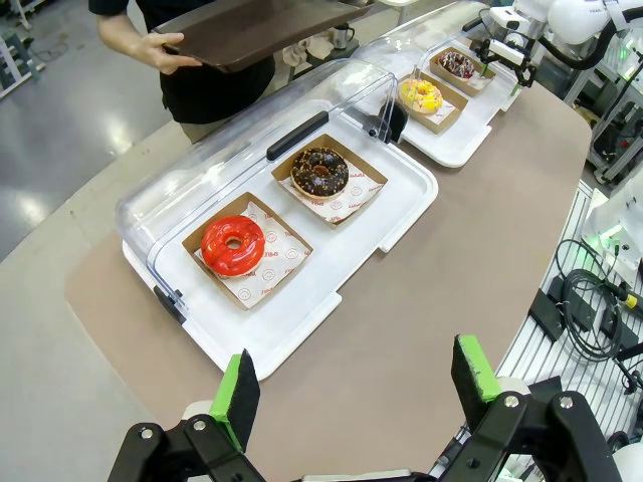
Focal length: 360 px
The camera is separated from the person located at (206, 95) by 77.4 cm.
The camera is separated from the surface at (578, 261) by 76.8 cm.
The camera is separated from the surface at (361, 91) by 45.7 cm.
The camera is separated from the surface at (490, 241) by 58.6 cm.
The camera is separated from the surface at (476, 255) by 57.1 cm.
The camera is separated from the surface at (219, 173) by 37.1 cm.
